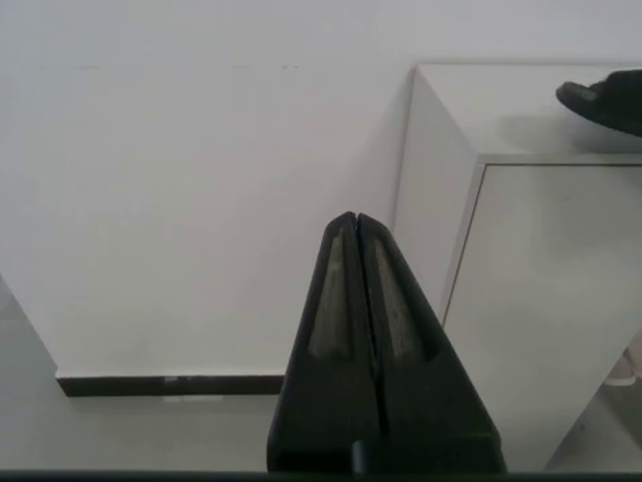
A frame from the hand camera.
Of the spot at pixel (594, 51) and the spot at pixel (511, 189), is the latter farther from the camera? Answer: nope
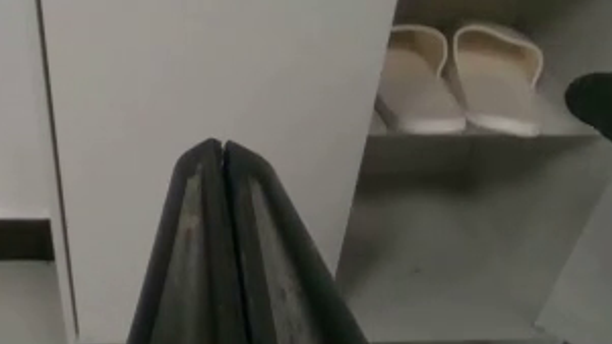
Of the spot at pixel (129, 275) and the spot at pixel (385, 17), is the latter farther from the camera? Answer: nope
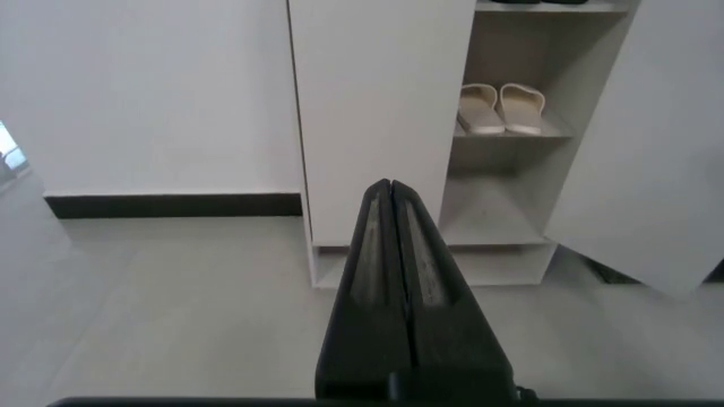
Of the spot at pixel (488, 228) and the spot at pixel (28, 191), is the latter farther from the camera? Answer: yep
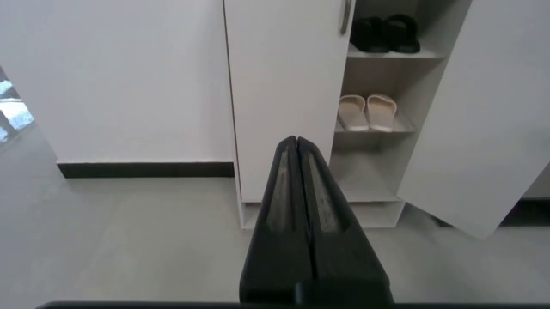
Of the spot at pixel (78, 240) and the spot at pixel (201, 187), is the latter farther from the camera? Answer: yep
